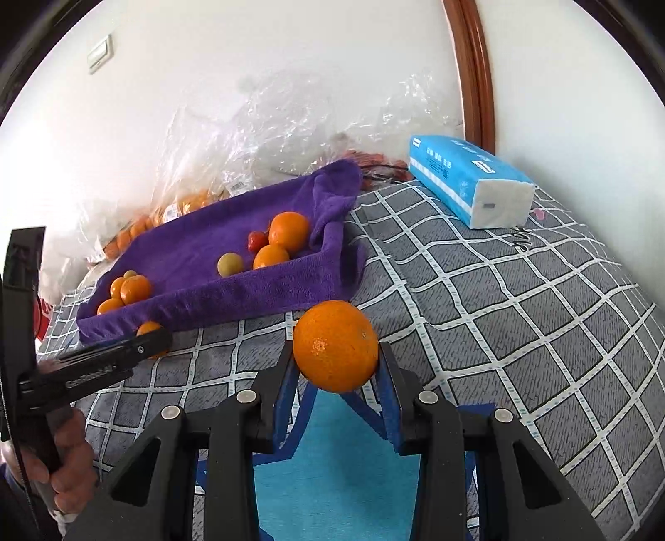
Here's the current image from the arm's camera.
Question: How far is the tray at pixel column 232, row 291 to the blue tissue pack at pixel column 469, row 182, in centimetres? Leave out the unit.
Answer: 22.1

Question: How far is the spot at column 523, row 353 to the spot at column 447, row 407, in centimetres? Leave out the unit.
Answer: 9.0

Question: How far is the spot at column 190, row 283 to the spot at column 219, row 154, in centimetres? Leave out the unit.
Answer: 27.8

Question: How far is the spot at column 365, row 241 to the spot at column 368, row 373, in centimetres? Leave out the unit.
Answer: 14.7

